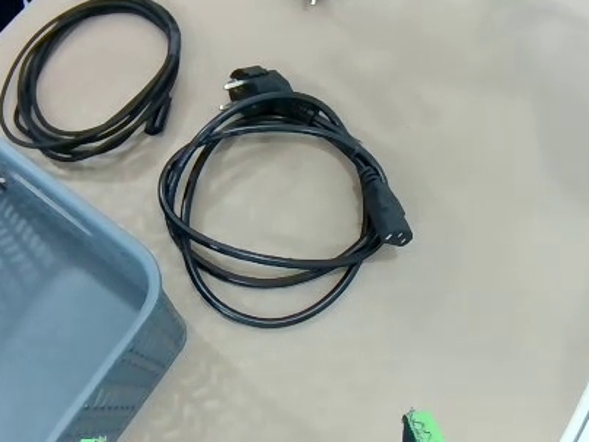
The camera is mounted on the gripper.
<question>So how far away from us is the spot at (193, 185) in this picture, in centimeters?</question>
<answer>About 37.1 centimeters.</answer>
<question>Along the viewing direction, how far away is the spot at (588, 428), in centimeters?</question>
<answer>About 45.5 centimeters.</answer>
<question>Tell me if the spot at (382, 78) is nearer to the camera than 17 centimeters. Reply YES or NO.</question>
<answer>NO.</answer>
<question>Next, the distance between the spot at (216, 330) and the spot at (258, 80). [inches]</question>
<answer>About 7.1 inches.</answer>
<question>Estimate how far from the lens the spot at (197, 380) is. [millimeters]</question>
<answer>About 331 millimeters.</answer>
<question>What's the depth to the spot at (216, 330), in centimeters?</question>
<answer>About 34.2 centimeters.</answer>
